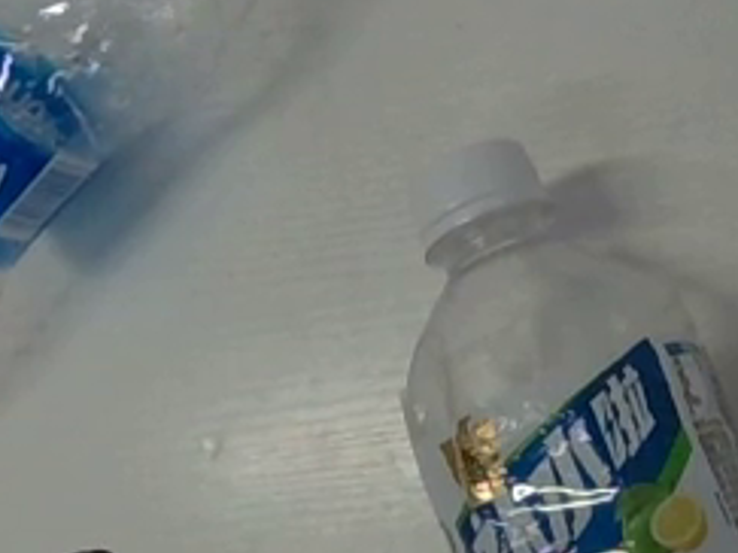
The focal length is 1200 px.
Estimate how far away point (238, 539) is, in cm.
33.0
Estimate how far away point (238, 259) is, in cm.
32.7
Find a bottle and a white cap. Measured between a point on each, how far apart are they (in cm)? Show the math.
Bottle: pixel (587, 475), depth ~ 23.0 cm
White cap: pixel (487, 177), depth ~ 26.0 cm
Offset across the image ~ 6.7 cm
Depth offset = 26.0 - 23.0 = 3.0 cm
Total distance = sqrt(offset across the image**2 + depth offset**2) = sqrt(6.7**2 + 3.0**2) = 7.3 cm
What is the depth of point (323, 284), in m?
0.318
